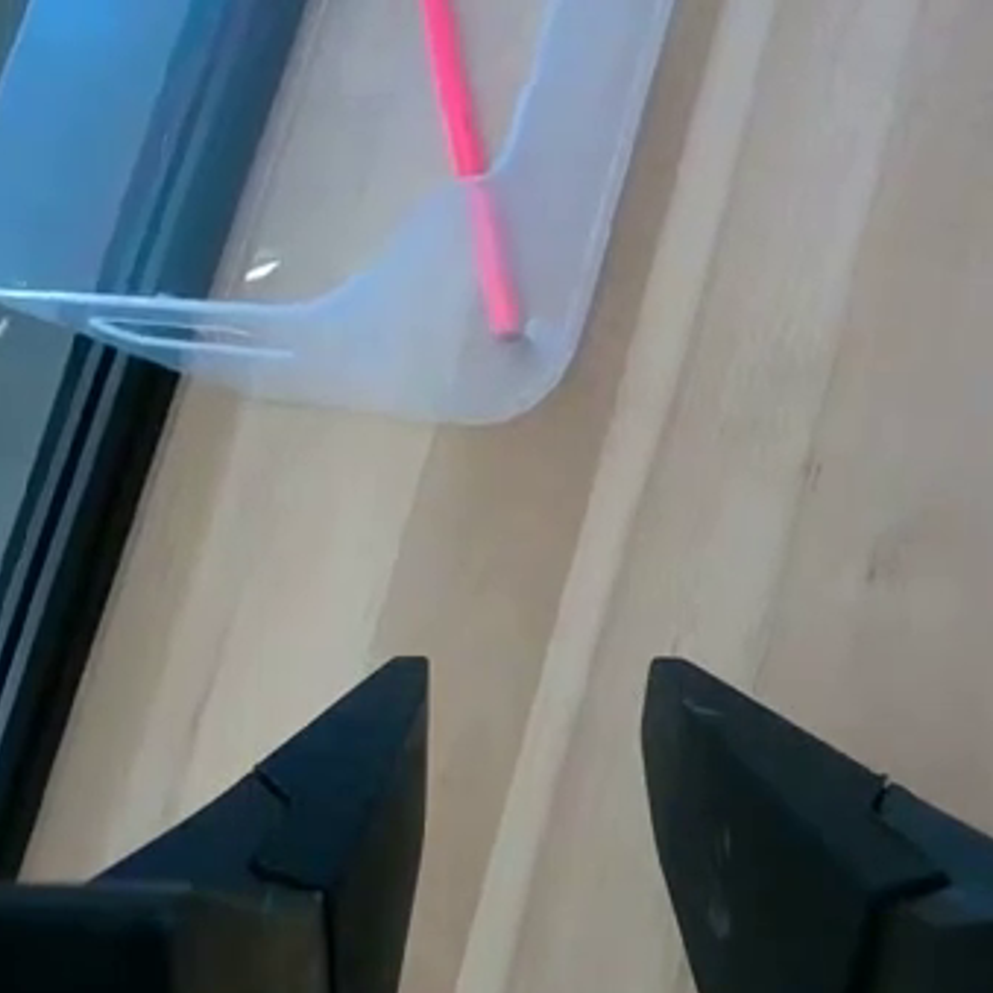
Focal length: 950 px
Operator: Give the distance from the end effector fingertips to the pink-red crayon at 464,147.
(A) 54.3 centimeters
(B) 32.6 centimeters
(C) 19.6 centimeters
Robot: (C) 19.6 centimeters
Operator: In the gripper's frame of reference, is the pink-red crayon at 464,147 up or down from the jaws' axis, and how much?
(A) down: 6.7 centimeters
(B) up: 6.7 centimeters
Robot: (B) up: 6.7 centimeters
